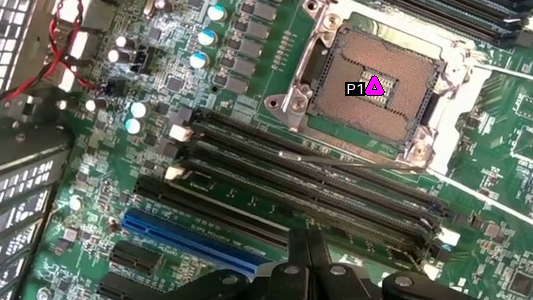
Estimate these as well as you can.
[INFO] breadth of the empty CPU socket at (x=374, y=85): 5.9 cm.
